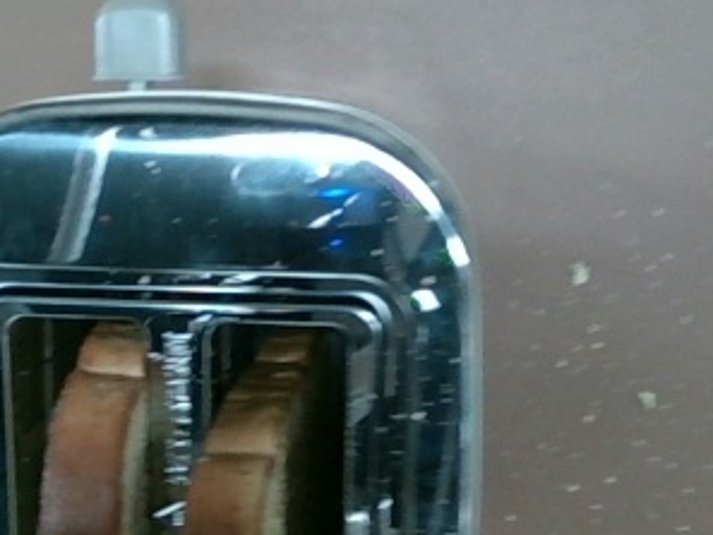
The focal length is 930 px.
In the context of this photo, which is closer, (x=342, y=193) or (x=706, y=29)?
(x=342, y=193)

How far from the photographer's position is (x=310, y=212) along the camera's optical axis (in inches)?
8.96

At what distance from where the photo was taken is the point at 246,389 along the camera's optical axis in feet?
0.799

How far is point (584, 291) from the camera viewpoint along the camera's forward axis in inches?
16.42

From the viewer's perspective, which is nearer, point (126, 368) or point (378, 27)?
point (126, 368)

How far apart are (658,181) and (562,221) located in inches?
1.78

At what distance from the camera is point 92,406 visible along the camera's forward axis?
8.51 inches

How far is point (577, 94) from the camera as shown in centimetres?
40.3

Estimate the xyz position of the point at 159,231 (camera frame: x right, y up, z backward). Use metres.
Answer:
(-0.048, 0.009, -0.228)

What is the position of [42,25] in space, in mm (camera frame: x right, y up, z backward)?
(-136, 105, -399)

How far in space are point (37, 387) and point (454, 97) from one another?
0.759 feet

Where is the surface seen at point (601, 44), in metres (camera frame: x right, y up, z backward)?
(0.105, 0.096, -0.400)

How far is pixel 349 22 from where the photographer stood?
1.309ft

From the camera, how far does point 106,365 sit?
23.6 cm

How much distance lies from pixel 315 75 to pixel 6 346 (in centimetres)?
20.9

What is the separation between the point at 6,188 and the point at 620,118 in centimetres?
27.2

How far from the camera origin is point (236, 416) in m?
0.234

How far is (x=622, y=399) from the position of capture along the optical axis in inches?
16.73

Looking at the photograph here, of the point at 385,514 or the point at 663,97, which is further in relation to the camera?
the point at 663,97

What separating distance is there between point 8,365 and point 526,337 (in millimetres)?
248
